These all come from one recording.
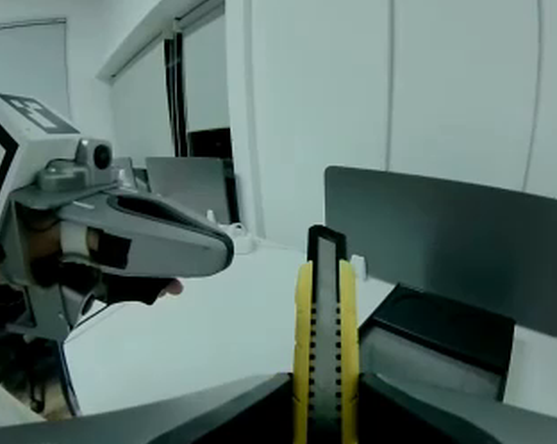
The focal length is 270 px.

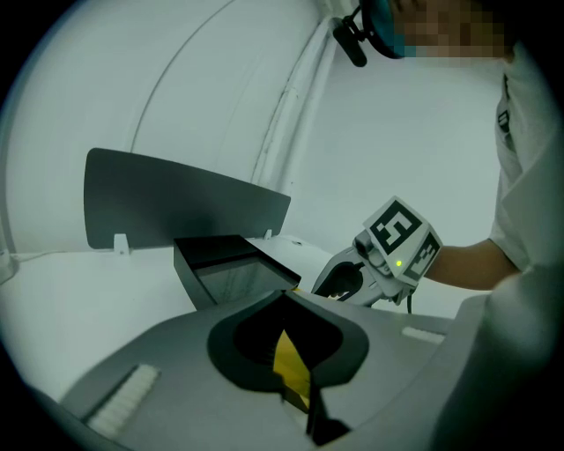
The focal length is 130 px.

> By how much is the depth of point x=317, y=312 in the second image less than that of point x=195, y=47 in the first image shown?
126.1cm
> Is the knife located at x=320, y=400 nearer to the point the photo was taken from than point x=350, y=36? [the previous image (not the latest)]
Yes
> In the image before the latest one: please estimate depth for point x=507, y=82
36.8cm
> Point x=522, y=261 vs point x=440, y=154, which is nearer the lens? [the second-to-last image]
Point x=522, y=261
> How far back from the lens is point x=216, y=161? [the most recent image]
47.3cm
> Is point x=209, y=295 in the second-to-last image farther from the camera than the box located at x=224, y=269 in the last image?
Yes
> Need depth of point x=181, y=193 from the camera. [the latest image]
31.0cm
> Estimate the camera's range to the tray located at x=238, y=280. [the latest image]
24.9cm
